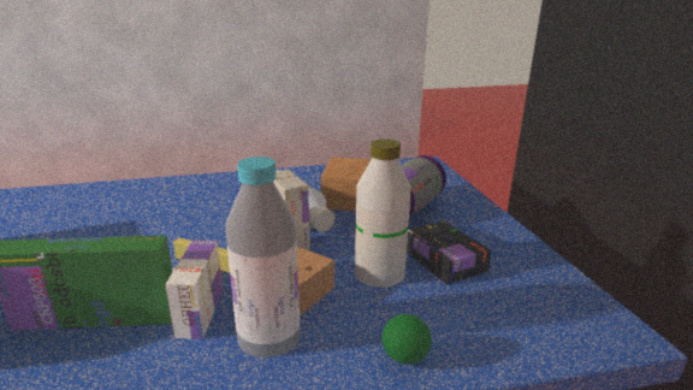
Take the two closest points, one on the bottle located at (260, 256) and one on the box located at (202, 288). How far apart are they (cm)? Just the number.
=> 3.2
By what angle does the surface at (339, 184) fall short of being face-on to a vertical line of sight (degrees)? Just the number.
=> 88
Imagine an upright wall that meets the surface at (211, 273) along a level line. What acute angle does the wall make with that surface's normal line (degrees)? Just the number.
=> 90
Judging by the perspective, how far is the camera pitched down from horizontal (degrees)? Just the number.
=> 23
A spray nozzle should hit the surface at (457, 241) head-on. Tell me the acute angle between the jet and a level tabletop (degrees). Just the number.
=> 90
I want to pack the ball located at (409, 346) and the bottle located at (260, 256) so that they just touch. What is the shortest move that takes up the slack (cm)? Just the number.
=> 7.8
